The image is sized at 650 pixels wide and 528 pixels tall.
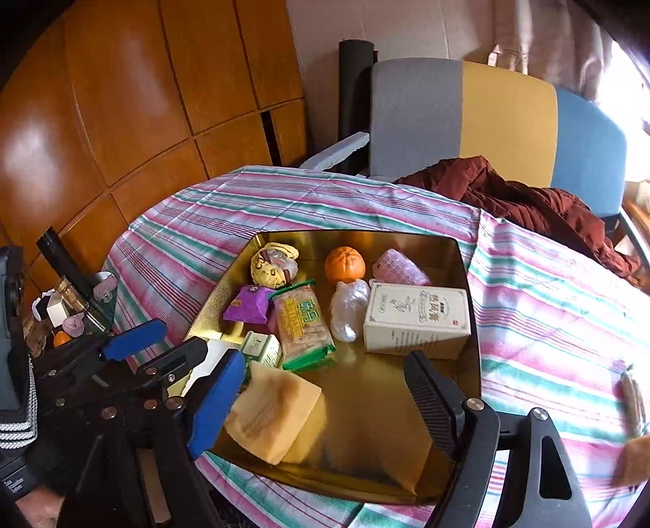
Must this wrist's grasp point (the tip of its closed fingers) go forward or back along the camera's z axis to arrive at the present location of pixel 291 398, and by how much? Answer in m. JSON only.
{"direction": "forward", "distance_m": 0.041}

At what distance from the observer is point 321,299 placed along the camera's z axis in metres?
0.306

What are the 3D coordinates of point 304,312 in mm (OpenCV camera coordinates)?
(-20, 30, 267)

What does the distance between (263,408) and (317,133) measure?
1.487 metres

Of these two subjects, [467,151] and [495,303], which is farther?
[467,151]

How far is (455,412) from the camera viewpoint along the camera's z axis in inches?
2.74

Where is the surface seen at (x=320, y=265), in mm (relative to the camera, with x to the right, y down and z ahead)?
(-4, -26, 347)

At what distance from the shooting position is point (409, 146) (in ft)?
2.727

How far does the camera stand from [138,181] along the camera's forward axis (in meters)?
0.624

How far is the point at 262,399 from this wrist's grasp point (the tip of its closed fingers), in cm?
8.6

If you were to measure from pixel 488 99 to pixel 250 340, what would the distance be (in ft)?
3.290

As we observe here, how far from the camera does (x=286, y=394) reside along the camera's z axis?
172 millimetres

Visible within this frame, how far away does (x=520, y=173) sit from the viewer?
0.619m

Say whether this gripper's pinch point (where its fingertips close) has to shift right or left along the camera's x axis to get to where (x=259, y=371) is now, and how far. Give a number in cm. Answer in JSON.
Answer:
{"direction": "left", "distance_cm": 5.3}

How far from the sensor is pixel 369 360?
0.790ft

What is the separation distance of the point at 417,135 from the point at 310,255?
2.568ft

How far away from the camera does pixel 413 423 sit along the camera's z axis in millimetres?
189

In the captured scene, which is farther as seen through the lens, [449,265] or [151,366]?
[449,265]

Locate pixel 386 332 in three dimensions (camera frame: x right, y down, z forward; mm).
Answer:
(56, 42, 213)

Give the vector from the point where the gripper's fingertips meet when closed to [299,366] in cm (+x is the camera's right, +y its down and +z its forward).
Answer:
(-2.4, 4.3, 10.5)

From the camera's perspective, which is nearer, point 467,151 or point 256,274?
point 256,274

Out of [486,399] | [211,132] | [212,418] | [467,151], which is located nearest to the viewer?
[212,418]

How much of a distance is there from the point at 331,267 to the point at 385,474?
225 mm

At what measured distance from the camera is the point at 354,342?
0.845 feet

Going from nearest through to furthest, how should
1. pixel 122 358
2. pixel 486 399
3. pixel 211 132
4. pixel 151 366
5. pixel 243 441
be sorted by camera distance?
pixel 151 366
pixel 122 358
pixel 243 441
pixel 486 399
pixel 211 132

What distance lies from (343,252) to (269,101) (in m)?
1.129

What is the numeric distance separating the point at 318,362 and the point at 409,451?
0.407 feet
